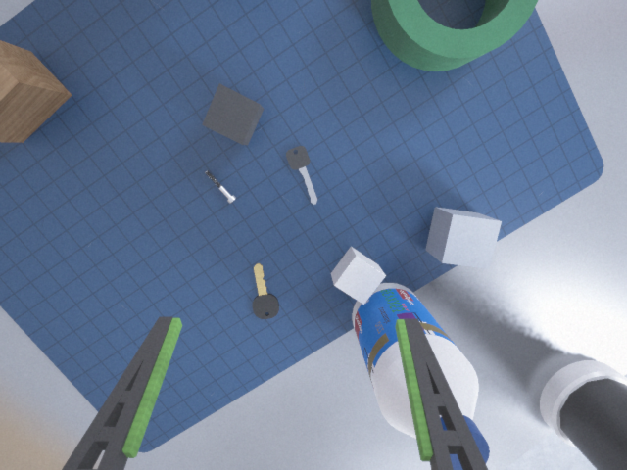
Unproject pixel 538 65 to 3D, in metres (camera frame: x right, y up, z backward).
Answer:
(0.191, 0.145, -0.320)

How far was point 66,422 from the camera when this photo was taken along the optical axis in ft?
1.246

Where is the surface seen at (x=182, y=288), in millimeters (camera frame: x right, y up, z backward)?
(-122, -50, -351)

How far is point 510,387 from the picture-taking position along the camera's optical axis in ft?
1.288

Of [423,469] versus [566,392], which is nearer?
[566,392]

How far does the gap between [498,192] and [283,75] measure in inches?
8.54

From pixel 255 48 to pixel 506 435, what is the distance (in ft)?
1.508

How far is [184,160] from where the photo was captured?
1.066ft

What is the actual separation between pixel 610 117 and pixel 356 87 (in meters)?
0.230

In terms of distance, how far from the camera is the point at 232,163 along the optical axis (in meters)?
0.327

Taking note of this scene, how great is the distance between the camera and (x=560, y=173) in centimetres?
34.2

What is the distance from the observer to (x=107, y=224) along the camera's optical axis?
33.5 cm

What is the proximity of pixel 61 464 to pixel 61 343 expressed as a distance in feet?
0.463

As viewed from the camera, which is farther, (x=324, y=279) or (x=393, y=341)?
(x=324, y=279)

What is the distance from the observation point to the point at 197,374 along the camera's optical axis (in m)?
0.371

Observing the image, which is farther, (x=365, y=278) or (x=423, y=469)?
(x=423, y=469)

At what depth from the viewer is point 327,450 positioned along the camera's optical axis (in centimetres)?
40.1
